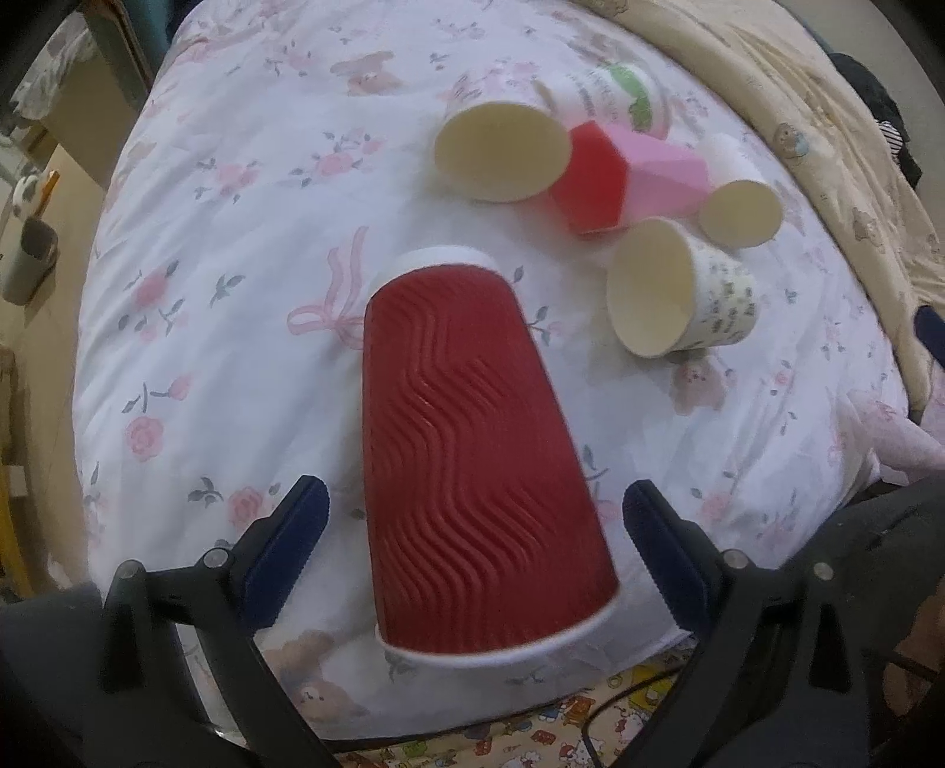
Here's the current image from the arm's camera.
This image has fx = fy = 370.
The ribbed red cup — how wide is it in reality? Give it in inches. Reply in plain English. About 2.5 inches across.
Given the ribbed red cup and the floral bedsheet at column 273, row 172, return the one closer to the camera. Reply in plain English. I'd say the ribbed red cup.
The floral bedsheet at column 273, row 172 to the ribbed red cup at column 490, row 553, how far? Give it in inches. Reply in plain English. Estimated: 9.0 inches.
